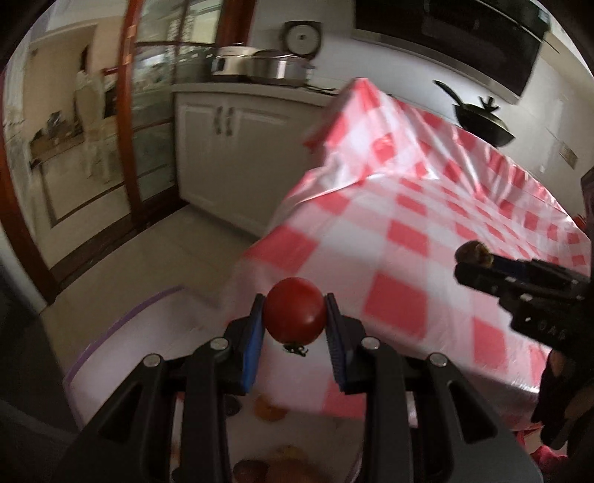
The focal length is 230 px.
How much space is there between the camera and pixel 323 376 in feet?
0.48

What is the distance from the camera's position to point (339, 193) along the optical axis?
0.30 m

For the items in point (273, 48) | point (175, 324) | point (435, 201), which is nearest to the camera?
point (175, 324)

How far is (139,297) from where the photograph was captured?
32.84 inches

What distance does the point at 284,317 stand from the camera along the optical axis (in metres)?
0.10

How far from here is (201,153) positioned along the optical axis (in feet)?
3.32

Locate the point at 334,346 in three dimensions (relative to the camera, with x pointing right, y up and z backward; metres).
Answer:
(0.016, -0.041, -0.086)

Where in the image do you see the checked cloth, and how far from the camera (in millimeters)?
(438, 238), 265 millimeters

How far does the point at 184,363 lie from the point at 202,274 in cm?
103.2

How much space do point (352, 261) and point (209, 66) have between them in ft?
5.03

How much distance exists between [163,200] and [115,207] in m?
0.45

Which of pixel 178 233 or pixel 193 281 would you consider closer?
pixel 193 281

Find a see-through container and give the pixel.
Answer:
(123, 334)

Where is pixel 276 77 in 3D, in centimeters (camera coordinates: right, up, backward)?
(-9.0, 78.2, -85.5)

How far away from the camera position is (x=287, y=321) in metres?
0.10

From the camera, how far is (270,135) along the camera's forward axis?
785 mm

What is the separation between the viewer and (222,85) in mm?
729

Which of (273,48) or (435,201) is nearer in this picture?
(435,201)

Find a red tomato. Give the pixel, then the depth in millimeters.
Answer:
(294,310), 99 millimeters

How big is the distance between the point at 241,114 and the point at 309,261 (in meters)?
0.83
